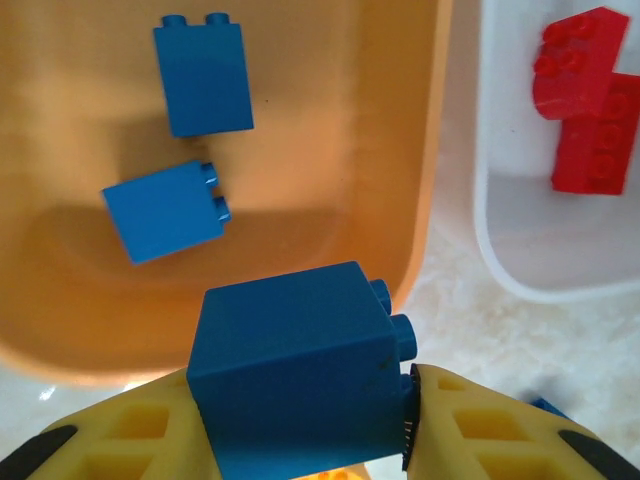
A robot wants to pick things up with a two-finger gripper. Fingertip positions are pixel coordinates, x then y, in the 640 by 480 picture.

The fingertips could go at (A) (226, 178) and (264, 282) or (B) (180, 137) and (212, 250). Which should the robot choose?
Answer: B

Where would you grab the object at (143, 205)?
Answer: [[151, 142], [196, 256]]

